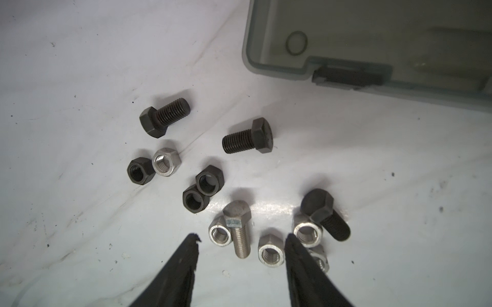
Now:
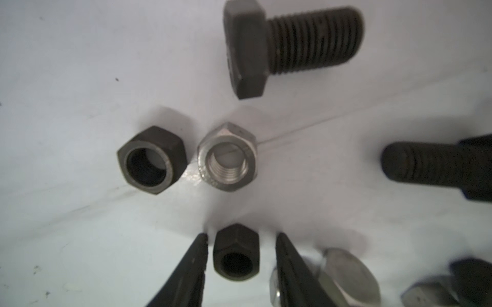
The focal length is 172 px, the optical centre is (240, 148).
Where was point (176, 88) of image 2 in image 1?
[144, 140]
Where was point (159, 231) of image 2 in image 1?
[154, 209]
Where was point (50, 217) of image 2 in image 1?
[112, 212]
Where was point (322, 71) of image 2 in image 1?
[188, 117]
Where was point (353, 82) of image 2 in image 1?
[201, 117]
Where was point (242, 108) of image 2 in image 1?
[164, 140]
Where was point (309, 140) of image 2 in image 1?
[196, 145]
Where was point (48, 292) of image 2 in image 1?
[116, 261]
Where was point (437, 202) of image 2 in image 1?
[269, 158]
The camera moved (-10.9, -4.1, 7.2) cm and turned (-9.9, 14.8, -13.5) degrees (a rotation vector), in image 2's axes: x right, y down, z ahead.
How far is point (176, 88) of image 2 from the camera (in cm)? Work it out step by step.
Match in image 1: (144, 140)
Lens distortion: small
Without the rotation = (144, 140) rotated by (9.9, -14.8, 13.5) degrees = (79, 70)
Parallax in x = 79 - 176 = -97 px
Pixels from centre = 79 - 240 = -161 px
Depth = (focal length * move right - pixels from centre * move ahead) / parallax = (172 * (-10.9) - (-161) * 7.2) / (-97) = (-1874.8 - (-1159.2)) / (-97) = -715.6 / (-97) = 7.4 cm
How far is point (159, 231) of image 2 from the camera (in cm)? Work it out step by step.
Match in image 1: (154, 209)
Lens distortion: small
Without the rotation = (154, 209) rotated by (9.9, -14.8, 13.5) degrees = (83, 155)
Parallax in x = 83 - 159 = -76 px
Pixels from centre = 83 - 240 = -157 px
Depth = (focal length * move right - pixels from centre * move ahead) / parallax = (172 * (-10.9) - (-157) * 7.2) / (-76) = (-1874.8 - (-1130.4)) / (-76) = -744.4 / (-76) = 9.8 cm
